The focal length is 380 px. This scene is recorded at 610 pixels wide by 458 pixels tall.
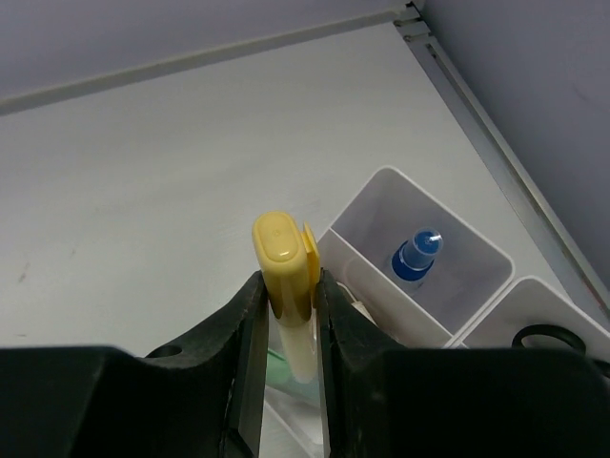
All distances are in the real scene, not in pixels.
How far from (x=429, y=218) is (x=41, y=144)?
393 millimetres

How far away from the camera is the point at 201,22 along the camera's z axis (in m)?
0.438

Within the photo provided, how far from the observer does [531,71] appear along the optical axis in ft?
1.240

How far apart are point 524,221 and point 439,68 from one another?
22.3 centimetres

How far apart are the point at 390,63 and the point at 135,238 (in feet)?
1.151

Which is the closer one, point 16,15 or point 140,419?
point 140,419

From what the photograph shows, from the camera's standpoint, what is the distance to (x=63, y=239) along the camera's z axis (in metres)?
0.343

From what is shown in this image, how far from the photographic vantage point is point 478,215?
0.371 metres

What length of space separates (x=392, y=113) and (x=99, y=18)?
32.9 cm

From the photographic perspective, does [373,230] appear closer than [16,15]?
Yes

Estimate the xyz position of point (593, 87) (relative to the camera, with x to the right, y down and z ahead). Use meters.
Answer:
(0.250, -0.126, 0.326)

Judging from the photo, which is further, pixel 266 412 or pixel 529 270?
pixel 529 270

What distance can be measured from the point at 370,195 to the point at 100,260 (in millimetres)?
251

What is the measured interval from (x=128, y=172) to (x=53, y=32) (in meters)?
0.171

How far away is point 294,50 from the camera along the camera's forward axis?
46.0cm

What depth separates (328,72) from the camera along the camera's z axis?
44.5cm

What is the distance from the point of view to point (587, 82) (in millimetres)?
329

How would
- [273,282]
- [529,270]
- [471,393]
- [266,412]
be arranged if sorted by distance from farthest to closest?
[529,270] > [266,412] > [273,282] > [471,393]

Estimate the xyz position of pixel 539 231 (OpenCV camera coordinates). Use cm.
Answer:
(23.5, 0.0, 37.7)

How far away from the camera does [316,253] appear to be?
0.407 ft

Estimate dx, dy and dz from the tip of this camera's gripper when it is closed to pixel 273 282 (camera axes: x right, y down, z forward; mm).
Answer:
(-5, -3, -31)

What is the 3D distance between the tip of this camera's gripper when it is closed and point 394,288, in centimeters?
9.0

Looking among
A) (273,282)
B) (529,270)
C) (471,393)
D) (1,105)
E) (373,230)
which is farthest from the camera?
(1,105)

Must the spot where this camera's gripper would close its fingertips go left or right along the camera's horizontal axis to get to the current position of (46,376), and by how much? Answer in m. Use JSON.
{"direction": "left", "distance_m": 0.018}

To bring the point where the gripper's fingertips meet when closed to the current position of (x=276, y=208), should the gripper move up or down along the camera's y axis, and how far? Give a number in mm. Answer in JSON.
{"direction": "up", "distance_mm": 42}

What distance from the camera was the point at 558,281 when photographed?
0.345 m

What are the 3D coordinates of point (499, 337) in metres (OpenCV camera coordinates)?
(0.121, 0.066, 0.235)
